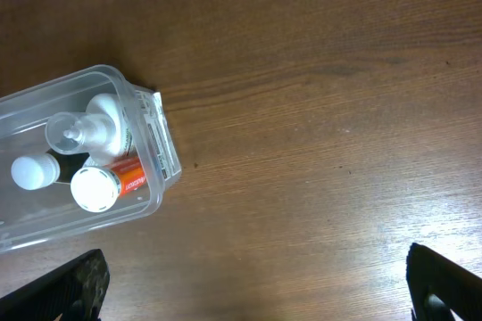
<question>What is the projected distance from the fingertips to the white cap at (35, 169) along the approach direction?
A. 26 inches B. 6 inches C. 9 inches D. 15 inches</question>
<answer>B</answer>
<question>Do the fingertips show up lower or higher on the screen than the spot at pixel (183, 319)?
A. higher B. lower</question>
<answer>A</answer>
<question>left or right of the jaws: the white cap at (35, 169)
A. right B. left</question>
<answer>B</answer>
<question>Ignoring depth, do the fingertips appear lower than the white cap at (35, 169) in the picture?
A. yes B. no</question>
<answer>A</answer>
